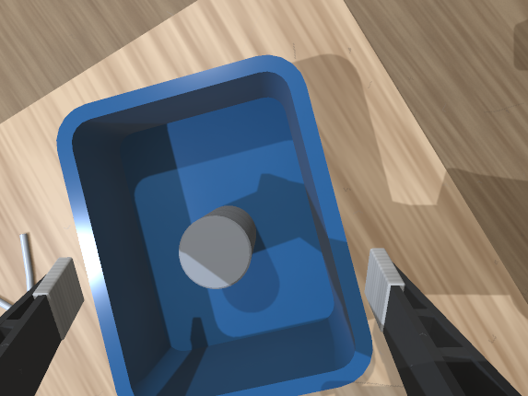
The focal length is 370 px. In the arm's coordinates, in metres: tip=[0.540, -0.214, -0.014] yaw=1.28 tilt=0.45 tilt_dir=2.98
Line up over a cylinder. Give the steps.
Cylinder: pixel (218, 247)
Where the gripper would land: (234, 249)
Error right in the picture ≈ -0.008 m
Error up in the picture ≈ 0.001 m
Picture right, in the arm's axes = (cos(yaw), sin(yaw)) = (cos(1.28), sin(1.28)) = (0.287, 0.958)
Picture up, in the arm's axes = (-sin(yaw), cos(yaw)) = (-0.958, 0.287)
Move = error right * picture right + error up * picture up = -0.008 * (0.287, 0.958) + 0.001 * (-0.958, 0.287) = (-0.003, -0.007) m
New position = tip + move = (0.540, -0.214) + (-0.003, -0.007) = (0.537, -0.221) m
Distance to move = sqrt((-0.003)^2 + (-0.007)^2) = 0.008 m
Lined up before moving (within 0.02 m)? 0.008 < 0.02, so yes
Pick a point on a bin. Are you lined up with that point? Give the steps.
Bin: pixel (185, 174)
Where the gripper would land: (234, 249)
Error right in the picture ≈ -0.036 m
Error up in the picture ≈ 0.035 m
Picture right, in the arm's axes = (cos(yaw), sin(yaw)) = (cos(1.28), sin(1.28)) = (0.287, 0.958)
Picture up, in the arm's axes = (-sin(yaw), cos(yaw)) = (-0.958, 0.287)
Move = error right * picture right + error up * picture up = -0.036 * (0.287, 0.958) + 0.035 * (-0.958, 0.287) = (-0.044, -0.024) m
New position = tip + move = (0.540, -0.214) + (-0.044, -0.024) = (0.496, -0.238) m
Distance to move = sqrt((-0.044)^2 + (-0.024)^2) = 0.050 m
Lined up (within 0.02 m)? 0.050 >= 0.02, so no
